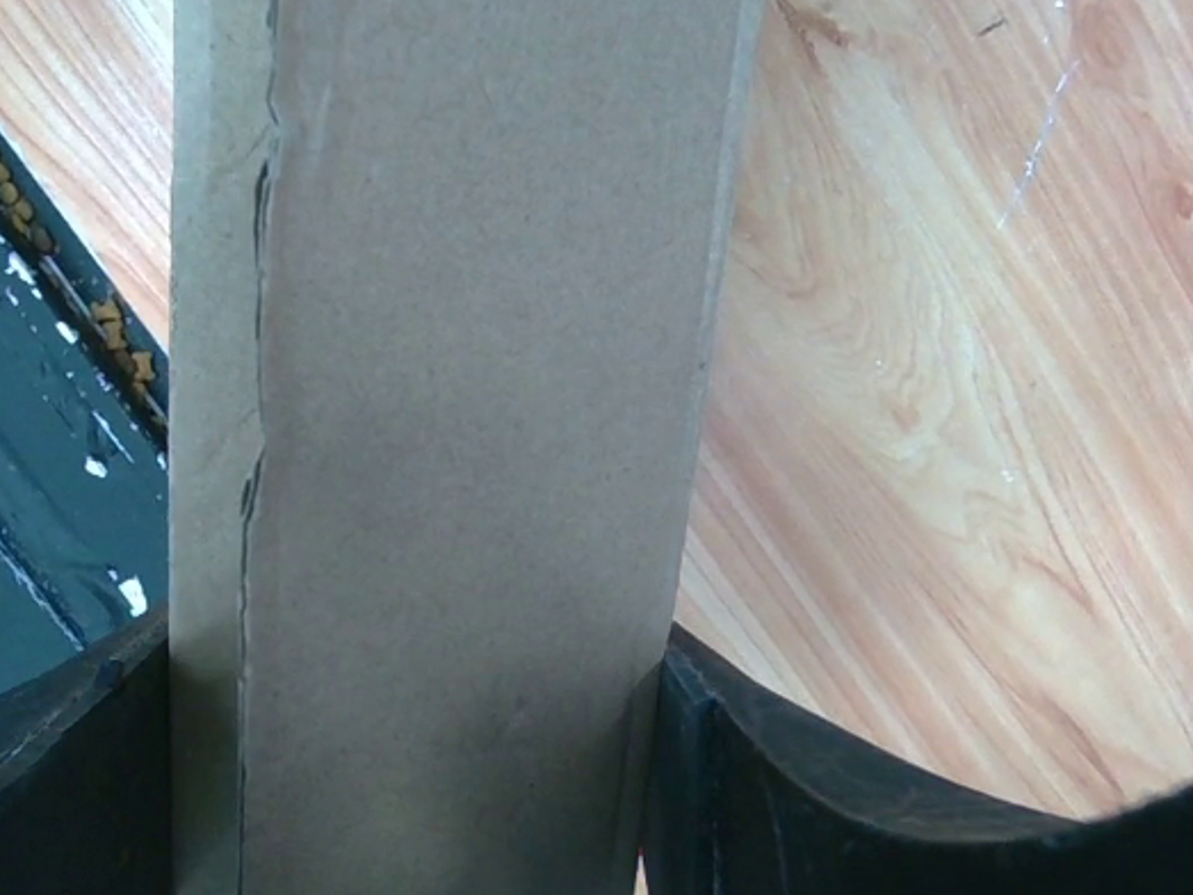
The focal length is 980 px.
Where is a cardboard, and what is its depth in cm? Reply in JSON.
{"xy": [459, 126], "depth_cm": 10.0}
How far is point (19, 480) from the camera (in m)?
0.313
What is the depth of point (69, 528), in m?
0.316
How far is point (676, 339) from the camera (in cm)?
11.2
